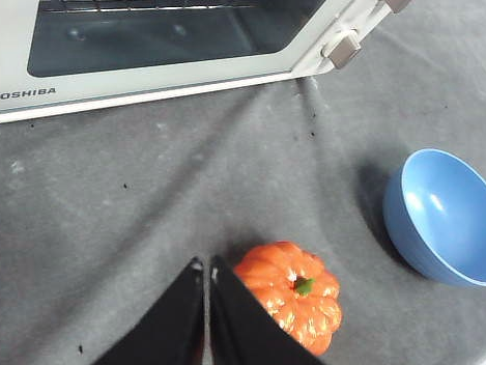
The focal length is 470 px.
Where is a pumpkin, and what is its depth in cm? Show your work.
Position in the image: (286, 277)
Opposite edges: (261, 246), (332, 332)
Span in the image = sqrt((332 - 261)^2 + (332 - 246)^2) = 112 px
Actual span ≈ 7.8 cm
Depth = focal length * actual span / span in the image = 470 * 7.8 / 112 = 32.7 cm
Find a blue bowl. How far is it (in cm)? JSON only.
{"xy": [447, 222], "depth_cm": 49.6}
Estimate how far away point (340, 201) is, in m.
0.46
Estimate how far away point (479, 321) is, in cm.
46.0
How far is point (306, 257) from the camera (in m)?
0.36
